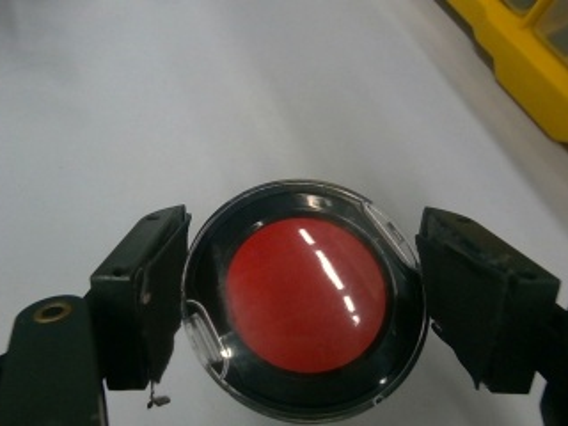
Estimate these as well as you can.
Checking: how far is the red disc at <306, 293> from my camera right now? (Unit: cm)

I'd estimate 8.1 cm.

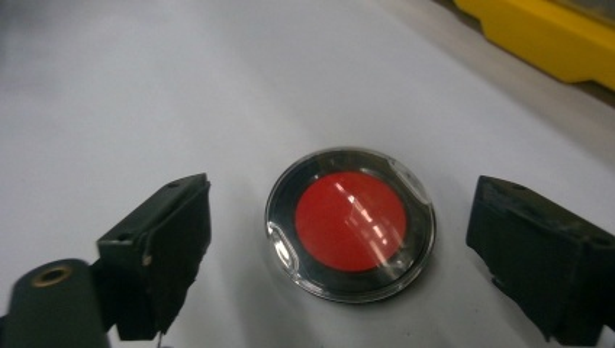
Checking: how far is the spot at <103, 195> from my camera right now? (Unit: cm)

I'd estimate 13.7 cm.

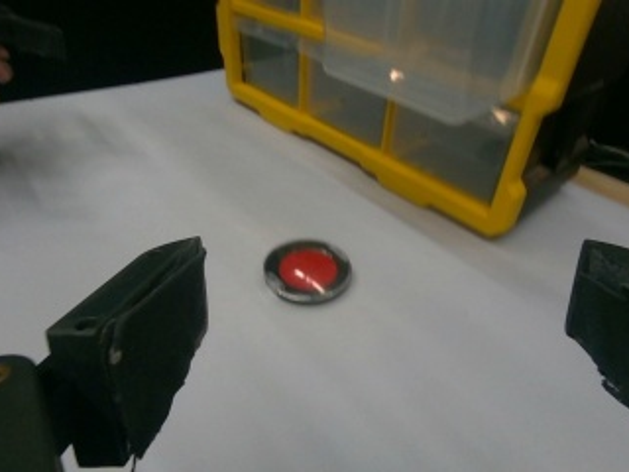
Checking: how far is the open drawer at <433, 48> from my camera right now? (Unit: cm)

I'd estimate 23.4 cm.

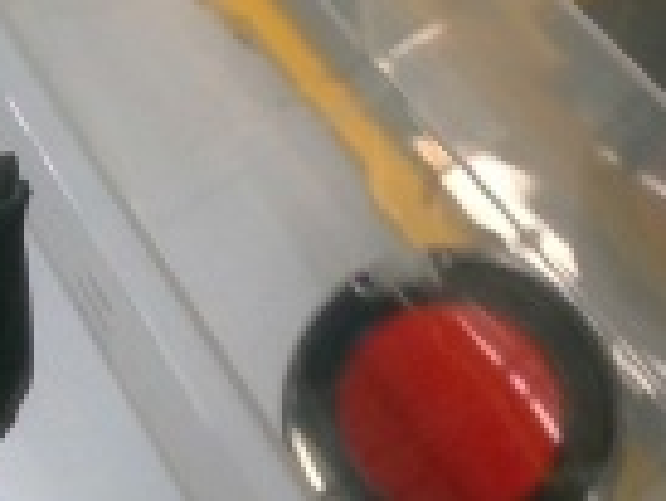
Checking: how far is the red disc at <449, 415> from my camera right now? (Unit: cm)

I'd estimate 18.6 cm.

